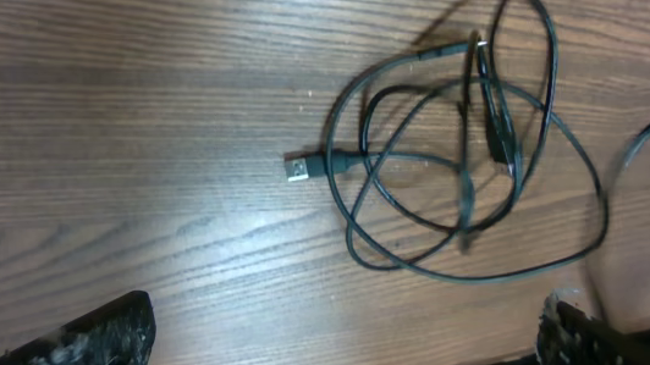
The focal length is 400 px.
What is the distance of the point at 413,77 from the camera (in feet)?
0.81

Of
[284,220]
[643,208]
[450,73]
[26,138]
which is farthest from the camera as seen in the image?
[643,208]

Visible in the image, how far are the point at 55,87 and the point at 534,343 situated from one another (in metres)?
0.47

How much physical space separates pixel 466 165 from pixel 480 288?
132mm

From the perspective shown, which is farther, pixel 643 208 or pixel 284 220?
pixel 643 208

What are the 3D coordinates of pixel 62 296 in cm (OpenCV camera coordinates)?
(-16.4, 7.1, 25.9)

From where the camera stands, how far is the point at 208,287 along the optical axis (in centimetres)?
28.2

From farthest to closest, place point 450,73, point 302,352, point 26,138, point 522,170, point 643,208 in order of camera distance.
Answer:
point 643,208
point 302,352
point 522,170
point 450,73
point 26,138

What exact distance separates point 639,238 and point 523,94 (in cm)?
23.7

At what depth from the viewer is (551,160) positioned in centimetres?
30.1

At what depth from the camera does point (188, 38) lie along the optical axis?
20.9 cm

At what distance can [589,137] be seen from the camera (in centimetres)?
30.0

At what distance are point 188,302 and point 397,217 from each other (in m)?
0.16

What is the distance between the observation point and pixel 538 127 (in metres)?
0.28

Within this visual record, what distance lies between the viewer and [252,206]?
0.26m

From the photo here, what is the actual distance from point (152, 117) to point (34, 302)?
0.467 ft

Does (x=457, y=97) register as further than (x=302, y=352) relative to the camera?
No

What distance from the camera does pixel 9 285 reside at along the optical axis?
0.25 metres

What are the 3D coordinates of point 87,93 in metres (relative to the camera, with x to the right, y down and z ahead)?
(-0.122, -0.046, 0.210)

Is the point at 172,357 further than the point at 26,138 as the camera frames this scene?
Yes

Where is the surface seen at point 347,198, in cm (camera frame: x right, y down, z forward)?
(1.6, 1.1, 27.5)

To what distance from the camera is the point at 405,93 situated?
0.25 meters

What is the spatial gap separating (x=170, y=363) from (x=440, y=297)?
0.22 m
